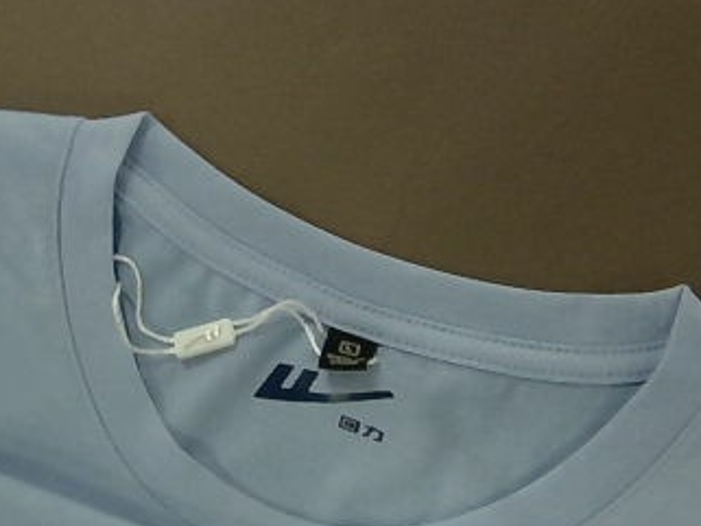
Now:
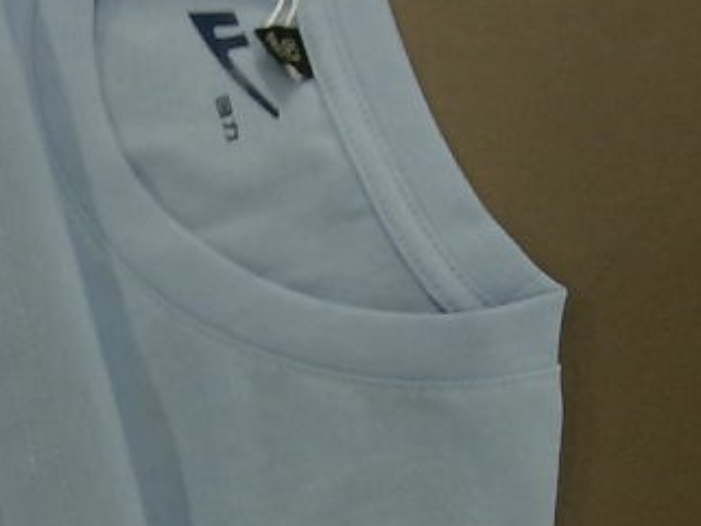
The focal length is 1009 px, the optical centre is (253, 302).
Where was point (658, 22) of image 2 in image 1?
[349, 29]
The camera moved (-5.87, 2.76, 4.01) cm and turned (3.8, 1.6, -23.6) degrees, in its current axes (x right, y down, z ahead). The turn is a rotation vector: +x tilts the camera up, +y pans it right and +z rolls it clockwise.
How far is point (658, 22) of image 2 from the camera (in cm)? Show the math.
Match in image 1: (349, 29)
Lens distortion: small
Corrected for the turn = (349, 29) rotated by (-3.8, -1.6, 23.6) degrees = (406, 153)
Parallax in x = 406 - 658 = -252 px
Pixels from centre = 406 - 253 = 153 px
Depth = (focal length * move right - pixels from centre * move ahead) / parallax = (1009 * (-5.87) - 153 * 4.01) / (-252) = (-5922.83 - 613.53) / (-252) = -6536.36 / (-252) = 25.9 cm
